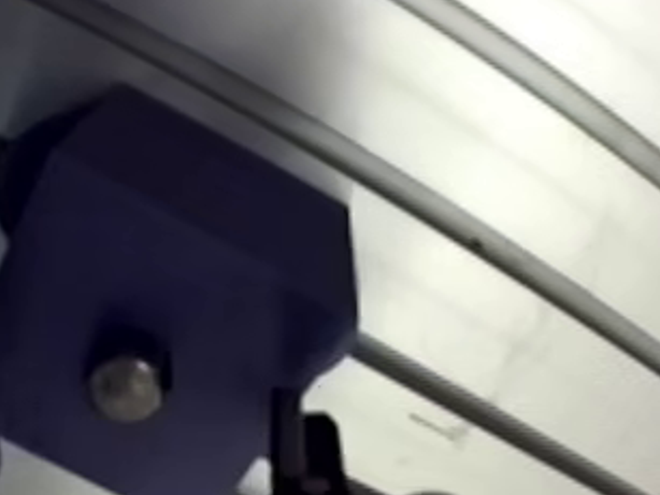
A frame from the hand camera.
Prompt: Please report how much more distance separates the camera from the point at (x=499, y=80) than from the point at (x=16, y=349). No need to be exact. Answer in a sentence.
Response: Along the depth axis, the point at (x=499, y=80) lies beyond the point at (x=16, y=349) by 5 cm.

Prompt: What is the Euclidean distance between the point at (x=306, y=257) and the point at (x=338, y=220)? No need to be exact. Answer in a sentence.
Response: The direct distance between the point at (x=306, y=257) and the point at (x=338, y=220) works out to 4 cm.

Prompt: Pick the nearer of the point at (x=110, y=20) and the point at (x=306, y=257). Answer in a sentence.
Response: Between the point at (x=110, y=20) and the point at (x=306, y=257), the one that comes first in depth is the point at (x=306, y=257).

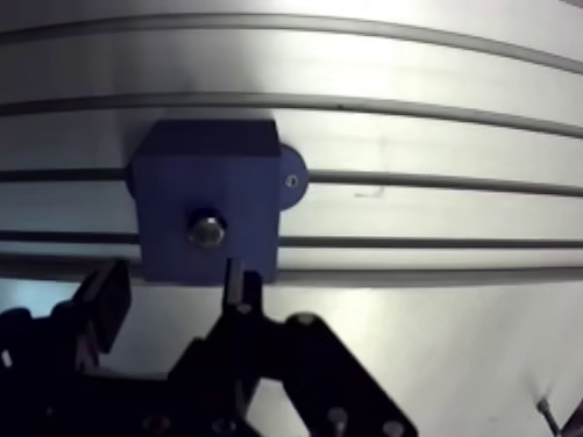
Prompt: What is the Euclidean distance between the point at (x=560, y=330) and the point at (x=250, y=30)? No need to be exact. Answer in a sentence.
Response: The direct distance between the point at (x=560, y=330) and the point at (x=250, y=30) works out to 39 cm.

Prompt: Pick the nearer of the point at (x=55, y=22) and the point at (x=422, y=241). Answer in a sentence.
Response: Between the point at (x=55, y=22) and the point at (x=422, y=241), the one that comes first in depth is the point at (x=55, y=22).

